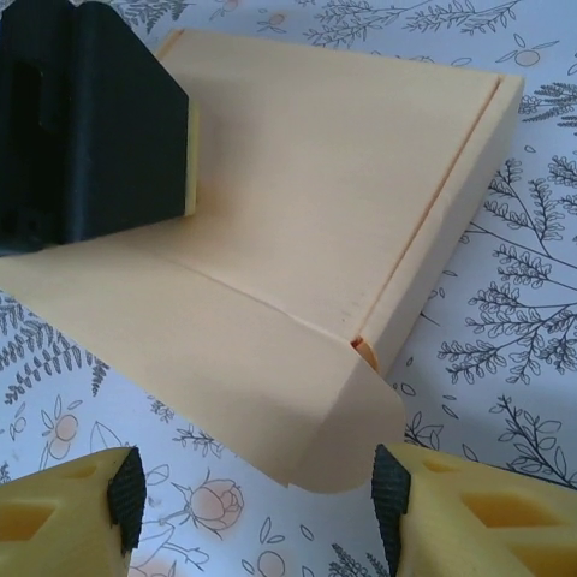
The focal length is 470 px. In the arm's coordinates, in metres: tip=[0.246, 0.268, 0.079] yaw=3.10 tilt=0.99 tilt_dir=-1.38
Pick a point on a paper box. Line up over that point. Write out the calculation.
Paper box: pixel (251, 311)
Where the gripper would land: (294, 482)
Offset right in the picture ≈ -0.010 m
Offset up in the picture ≈ 0.048 m
Picture right, in the arm's axes = (cos(yaw), sin(yaw)) = (cos(3.10), sin(3.10)) = (-0.999, 0.042)
Picture up, in the arm's axes = (-sin(yaw), cos(yaw)) = (-0.042, -0.999)
Move = offset right × picture right + offset up × picture up = -0.010 × (-0.999, 0.042) + 0.048 × (-0.042, -0.999) = (0.008, -0.048) m
New position = tip + move = (0.246, 0.268) + (0.008, -0.048) = (0.254, 0.220) m
Length of the move = √(0.008² + (-0.048)²) = 0.049 m
Lined up already (within 0.02 m)? 0.049 ≥ 0.02, so no
